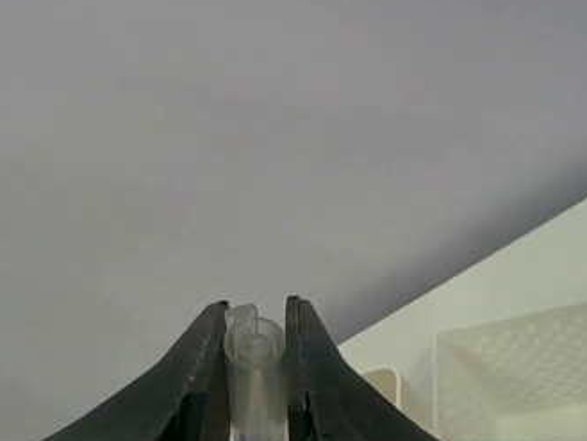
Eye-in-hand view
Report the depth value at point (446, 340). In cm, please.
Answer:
37.4 cm.
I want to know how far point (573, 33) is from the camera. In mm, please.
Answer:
447 mm.
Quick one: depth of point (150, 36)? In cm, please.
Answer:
39.5 cm.
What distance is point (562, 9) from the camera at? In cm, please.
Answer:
43.5 cm.
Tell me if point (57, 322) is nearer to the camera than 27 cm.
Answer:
No.
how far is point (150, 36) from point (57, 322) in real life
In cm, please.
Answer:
22.7 cm.
